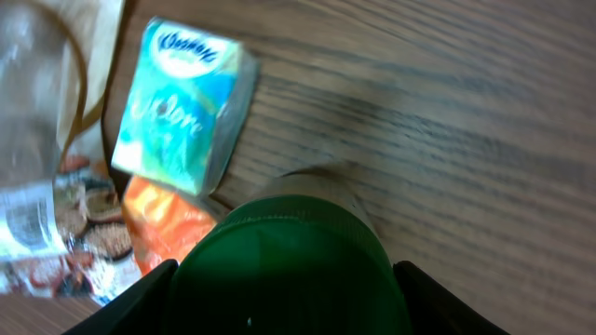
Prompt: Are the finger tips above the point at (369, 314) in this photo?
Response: Yes.

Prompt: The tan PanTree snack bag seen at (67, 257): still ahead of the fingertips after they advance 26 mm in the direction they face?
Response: Yes.

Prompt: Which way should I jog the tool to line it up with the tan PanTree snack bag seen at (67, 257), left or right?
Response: It's left for the tan PanTree snack bag seen at (67, 257).

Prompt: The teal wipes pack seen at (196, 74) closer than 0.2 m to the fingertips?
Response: Yes.

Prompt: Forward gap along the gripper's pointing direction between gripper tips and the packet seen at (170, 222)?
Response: Looks like 1.9 in.

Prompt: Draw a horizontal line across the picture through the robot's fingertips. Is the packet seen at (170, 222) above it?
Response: Yes.

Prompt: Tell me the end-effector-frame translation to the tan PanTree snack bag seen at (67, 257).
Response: The hand-frame displacement from the fingertips to the tan PanTree snack bag seen at (67, 257) is 4.2 in left, 1.0 in down and 1.5 in forward.

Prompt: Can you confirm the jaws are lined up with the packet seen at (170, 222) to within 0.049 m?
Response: No.

